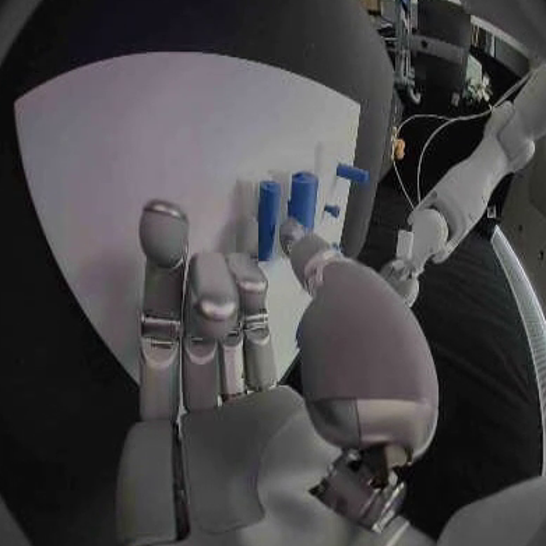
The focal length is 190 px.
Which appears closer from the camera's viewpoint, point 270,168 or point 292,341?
point 270,168

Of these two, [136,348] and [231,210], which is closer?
[136,348]

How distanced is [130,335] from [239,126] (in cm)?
12.7

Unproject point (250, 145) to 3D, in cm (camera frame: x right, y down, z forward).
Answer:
(-1.6, -7.4, 12.4)

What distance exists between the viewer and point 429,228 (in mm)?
299

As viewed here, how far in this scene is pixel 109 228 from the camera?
69 mm

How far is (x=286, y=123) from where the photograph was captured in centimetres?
14.4

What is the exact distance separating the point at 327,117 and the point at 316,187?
103 mm

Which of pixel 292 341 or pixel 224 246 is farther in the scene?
pixel 292 341

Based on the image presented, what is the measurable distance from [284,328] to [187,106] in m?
0.253

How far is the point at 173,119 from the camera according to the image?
78 millimetres

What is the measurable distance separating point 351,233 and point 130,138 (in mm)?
499

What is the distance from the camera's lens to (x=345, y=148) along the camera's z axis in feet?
0.843

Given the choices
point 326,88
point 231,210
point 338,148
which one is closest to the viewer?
point 231,210

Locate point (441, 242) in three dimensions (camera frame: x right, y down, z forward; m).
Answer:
(0.338, -0.052, 0.284)

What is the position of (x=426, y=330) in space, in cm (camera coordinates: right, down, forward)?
(93.8, 27.5, 89.6)

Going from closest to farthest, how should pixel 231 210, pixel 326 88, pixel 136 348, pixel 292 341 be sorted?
pixel 136 348
pixel 231 210
pixel 326 88
pixel 292 341

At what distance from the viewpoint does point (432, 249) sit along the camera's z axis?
0.301 m

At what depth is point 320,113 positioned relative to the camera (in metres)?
0.176

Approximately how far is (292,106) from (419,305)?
4.382 ft

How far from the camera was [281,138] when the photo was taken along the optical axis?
145 millimetres

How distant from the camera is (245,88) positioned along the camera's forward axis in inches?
4.03
